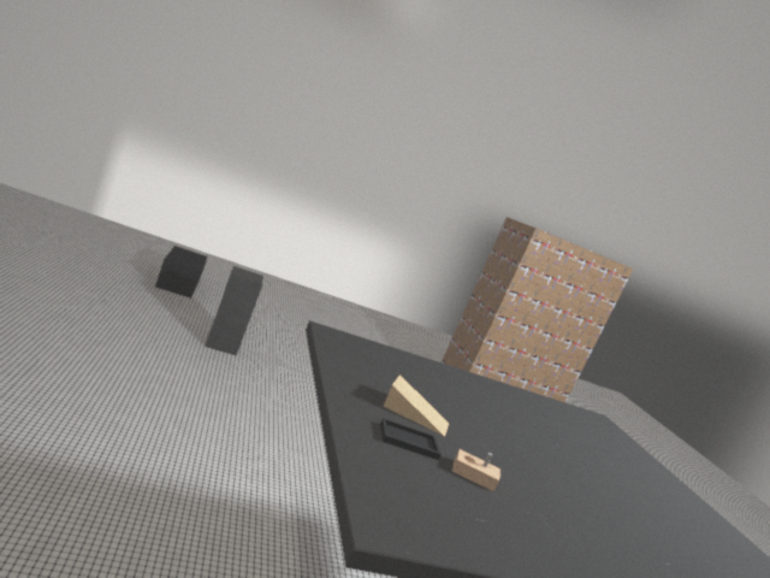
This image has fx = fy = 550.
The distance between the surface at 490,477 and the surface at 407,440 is 15.4 cm.
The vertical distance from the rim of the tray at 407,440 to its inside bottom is 0.8 cm.
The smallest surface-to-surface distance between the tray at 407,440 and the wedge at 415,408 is 4.8 cm.
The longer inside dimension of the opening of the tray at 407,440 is 9.6 cm.
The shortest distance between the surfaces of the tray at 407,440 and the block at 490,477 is 2.7 cm.
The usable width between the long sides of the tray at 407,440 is 5.6 cm.
